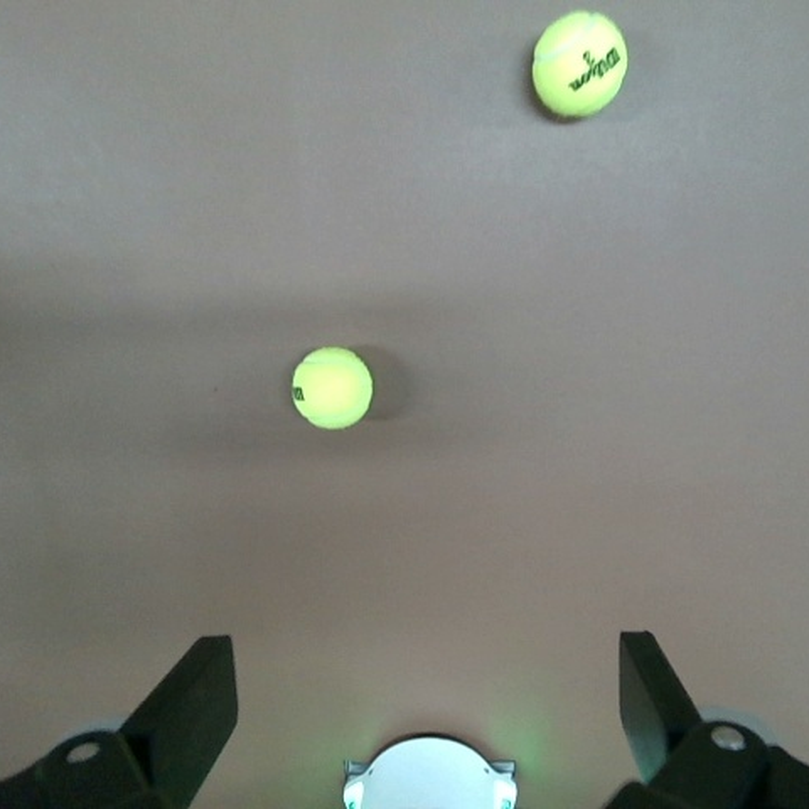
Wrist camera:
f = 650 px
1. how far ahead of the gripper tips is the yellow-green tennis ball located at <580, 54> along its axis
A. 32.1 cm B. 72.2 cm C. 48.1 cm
A
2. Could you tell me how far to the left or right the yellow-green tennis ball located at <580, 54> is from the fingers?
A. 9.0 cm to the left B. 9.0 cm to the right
B
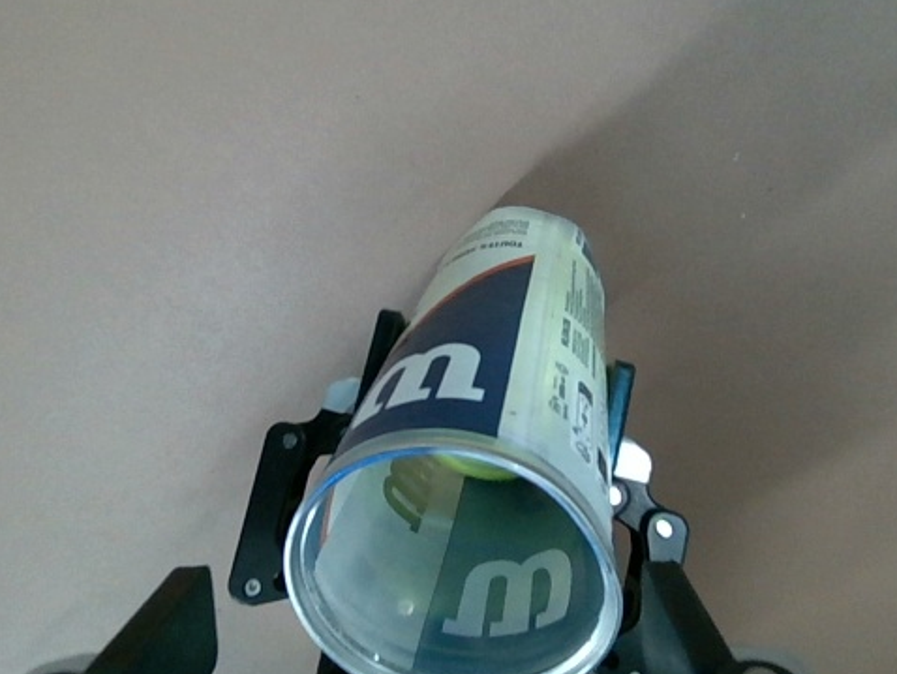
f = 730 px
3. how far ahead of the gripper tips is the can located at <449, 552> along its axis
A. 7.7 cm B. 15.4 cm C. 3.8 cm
A
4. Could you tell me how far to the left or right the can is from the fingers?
0.2 cm to the right.
